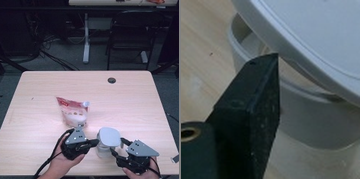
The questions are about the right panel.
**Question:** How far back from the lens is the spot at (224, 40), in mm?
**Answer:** 284 mm

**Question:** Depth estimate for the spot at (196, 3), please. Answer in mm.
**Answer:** 322 mm

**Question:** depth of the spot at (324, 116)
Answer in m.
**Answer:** 0.112 m

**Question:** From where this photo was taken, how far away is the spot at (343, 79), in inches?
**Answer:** 3.3 in

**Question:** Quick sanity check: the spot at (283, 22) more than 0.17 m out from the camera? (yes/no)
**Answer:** no

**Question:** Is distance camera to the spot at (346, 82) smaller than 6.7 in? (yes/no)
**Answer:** yes

